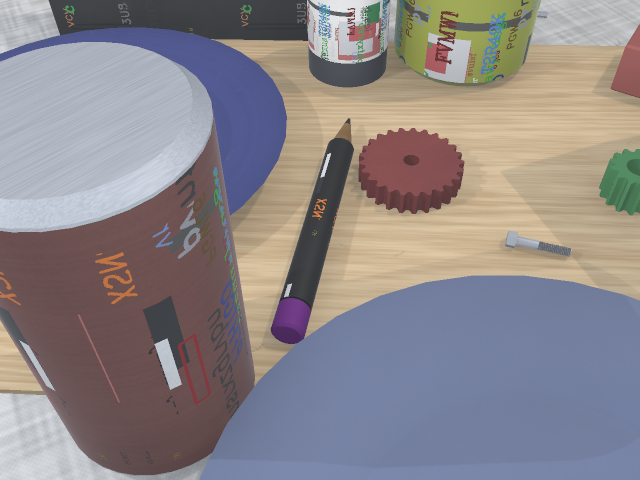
What is the true 3D distance from pixel (451,317) to the can @ (121,253) (inches)?
5.5
Checking: how far is the can @ (121,253) from my camera right now (inches)?
5.6
How far from the camera would you say the marker @ (313,241) is (inches)?
10.6
Give me the range from the camera to the bolt @ (535,244). (Unit: inches)
11.0
Hey, which is nearer the camera, pixel (244,225) or pixel (543,26)?
pixel (244,225)
Checking: how far is the bolt @ (535,244) from the gear @ (410,170) (inches)?
2.5
Give me the depth of the gear @ (410,170). (Unit: inches)
11.9
